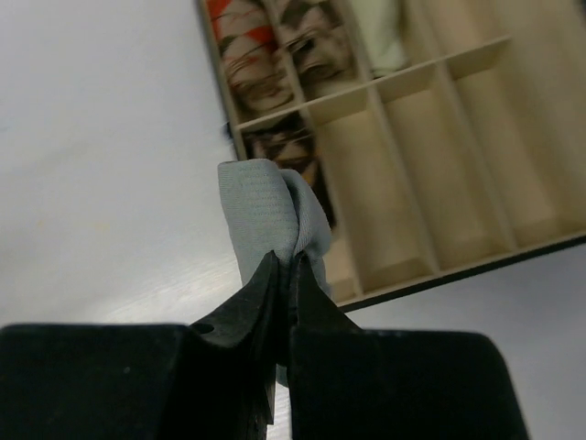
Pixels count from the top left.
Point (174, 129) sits 36.0 centimetres from the camera.
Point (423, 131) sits 32.2 centimetres from the camera.
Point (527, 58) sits 28.2 centimetres from the camera.
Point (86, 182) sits 36.6 centimetres from the camera.
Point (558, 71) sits 26.7 centimetres from the camera.
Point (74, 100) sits 38.2 centimetres from the camera.
